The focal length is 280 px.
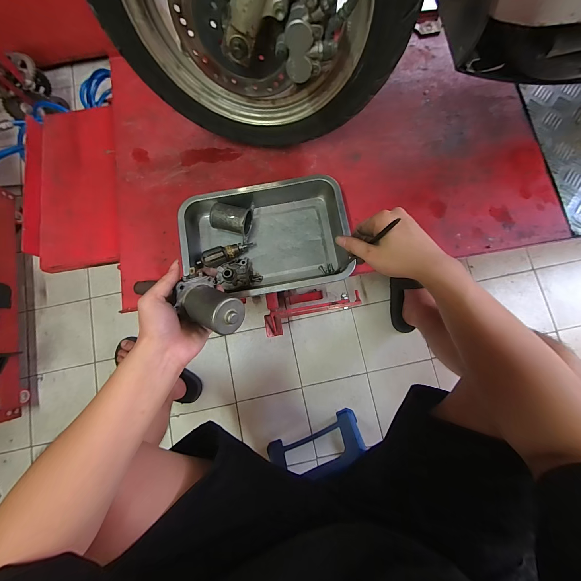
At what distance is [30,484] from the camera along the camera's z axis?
0.26 metres

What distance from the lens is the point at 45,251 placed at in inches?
22.54

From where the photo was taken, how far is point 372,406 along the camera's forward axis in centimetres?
79.4

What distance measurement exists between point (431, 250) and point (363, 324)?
1.793ft

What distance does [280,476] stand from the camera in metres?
0.43

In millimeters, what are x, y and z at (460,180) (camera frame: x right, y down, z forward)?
(348, -225, 565)

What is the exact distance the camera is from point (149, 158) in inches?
23.29

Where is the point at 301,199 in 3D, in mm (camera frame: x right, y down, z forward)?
(22, -186, 563)

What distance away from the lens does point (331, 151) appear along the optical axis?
588 millimetres

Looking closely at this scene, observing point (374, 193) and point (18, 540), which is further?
point (374, 193)

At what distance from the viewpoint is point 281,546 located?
33.7 cm

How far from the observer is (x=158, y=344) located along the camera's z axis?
0.32 m

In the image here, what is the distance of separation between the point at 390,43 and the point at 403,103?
0.894 ft

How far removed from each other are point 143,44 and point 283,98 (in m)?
0.23

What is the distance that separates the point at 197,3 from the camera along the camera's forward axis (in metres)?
0.34

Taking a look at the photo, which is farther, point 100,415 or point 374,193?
point 374,193

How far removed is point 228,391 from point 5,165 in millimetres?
1063

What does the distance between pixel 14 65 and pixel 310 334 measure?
1.19m

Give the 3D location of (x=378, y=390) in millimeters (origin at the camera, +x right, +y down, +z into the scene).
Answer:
(258, 292, 805)

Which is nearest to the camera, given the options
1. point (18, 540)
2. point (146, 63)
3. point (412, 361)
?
point (18, 540)

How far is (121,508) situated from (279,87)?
0.61 m

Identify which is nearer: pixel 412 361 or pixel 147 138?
pixel 147 138

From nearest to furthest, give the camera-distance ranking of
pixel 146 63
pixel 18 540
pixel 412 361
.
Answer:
pixel 18 540
pixel 146 63
pixel 412 361
